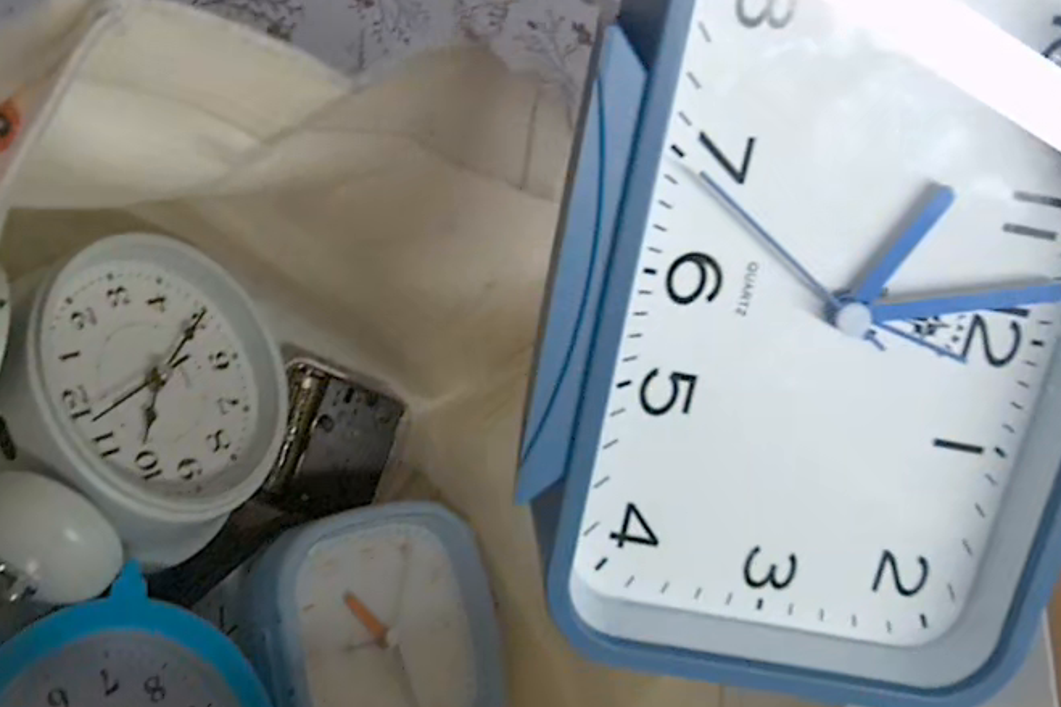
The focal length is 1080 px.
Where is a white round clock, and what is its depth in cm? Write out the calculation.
Position in the image: (136, 405)
Edges: (17, 313), (269, 468)
Size in the image = sqrt((269 - 17)^2 + (468 - 313)^2) = 296 px
Real size ≈ 10.0 cm
Depth = focal length * real size / size in the image = 1080 * 10.0 / 296 = 36.5 cm
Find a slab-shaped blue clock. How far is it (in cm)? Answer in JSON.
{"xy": [854, 277], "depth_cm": 18.2}
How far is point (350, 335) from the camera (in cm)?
42.2
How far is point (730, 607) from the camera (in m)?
0.199
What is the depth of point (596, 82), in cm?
16.9
